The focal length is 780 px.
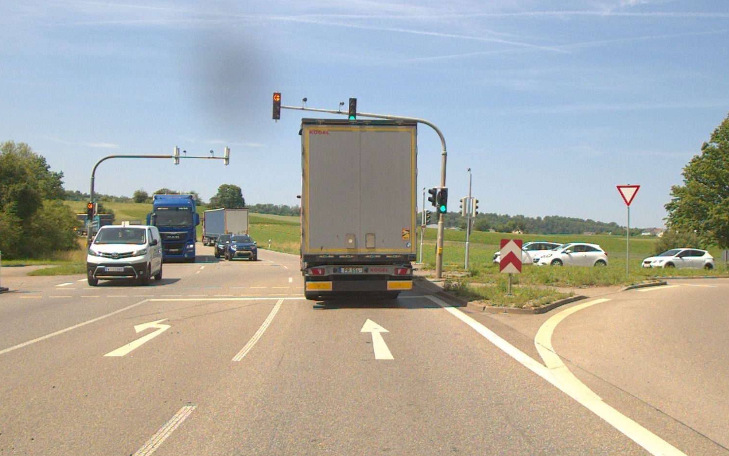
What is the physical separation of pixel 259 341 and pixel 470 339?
330 cm

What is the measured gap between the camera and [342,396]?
7697 millimetres

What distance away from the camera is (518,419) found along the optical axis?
688 centimetres

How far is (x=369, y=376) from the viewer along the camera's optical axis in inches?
347

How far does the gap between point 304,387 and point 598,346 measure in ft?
18.6

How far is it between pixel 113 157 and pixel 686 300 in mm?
30811

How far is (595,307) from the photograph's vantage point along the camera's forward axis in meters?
17.8

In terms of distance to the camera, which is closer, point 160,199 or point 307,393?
point 307,393

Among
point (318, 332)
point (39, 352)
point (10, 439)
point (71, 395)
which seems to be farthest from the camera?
point (318, 332)

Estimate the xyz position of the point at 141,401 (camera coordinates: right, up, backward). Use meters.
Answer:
(-2.10, -1.56, -7.41)

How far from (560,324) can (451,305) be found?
3.81 metres

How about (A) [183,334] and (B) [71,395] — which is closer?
(B) [71,395]

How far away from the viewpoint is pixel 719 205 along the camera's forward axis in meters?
53.4

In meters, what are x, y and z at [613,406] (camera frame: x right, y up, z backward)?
(2.34, -1.60, -7.33)

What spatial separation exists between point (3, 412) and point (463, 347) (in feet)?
21.3

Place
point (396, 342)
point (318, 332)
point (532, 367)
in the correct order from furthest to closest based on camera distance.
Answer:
point (318, 332)
point (396, 342)
point (532, 367)

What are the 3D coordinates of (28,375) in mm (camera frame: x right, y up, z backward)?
(-3727, -1556, -8745)

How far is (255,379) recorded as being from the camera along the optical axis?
852 cm

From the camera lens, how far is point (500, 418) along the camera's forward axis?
6.85 meters

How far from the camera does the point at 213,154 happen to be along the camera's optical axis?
42.3 metres

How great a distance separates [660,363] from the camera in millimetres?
10363

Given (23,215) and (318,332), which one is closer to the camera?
(318,332)

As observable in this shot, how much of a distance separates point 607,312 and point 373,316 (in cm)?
523
